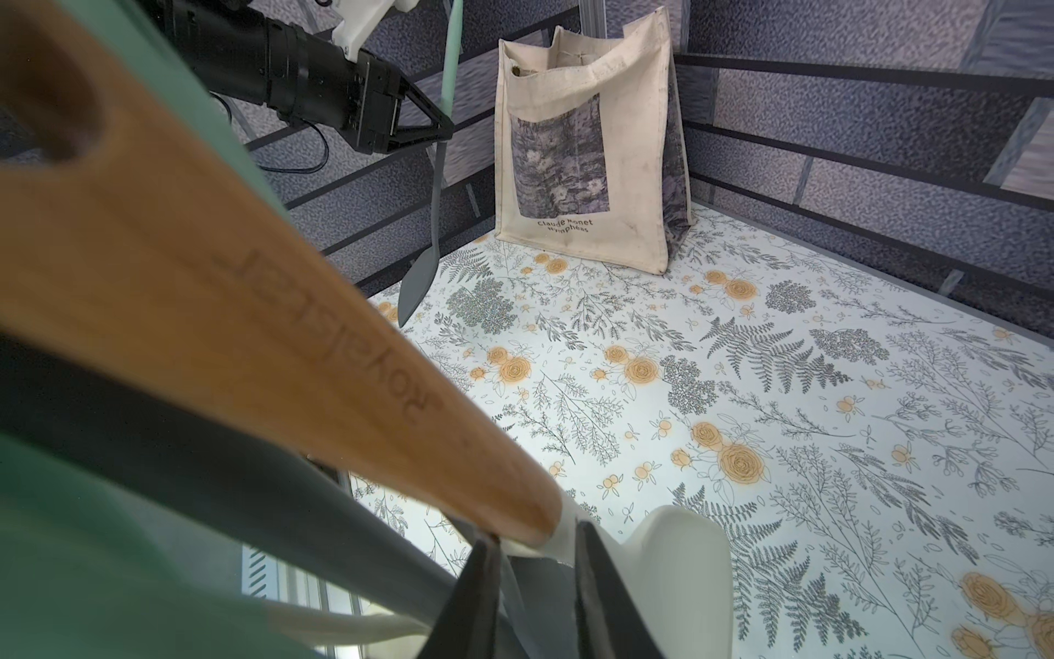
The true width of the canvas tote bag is 308 mm.
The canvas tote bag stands 282 mm high.
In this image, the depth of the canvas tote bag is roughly 555 mm.
